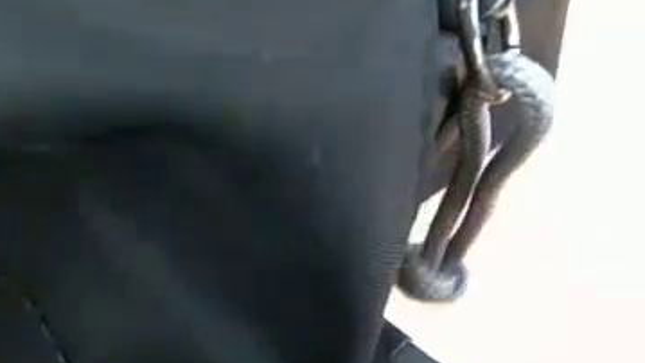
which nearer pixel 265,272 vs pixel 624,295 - pixel 265,272
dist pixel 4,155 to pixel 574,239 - 21 centimetres
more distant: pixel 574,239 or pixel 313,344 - pixel 574,239
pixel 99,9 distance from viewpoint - 6 centimetres
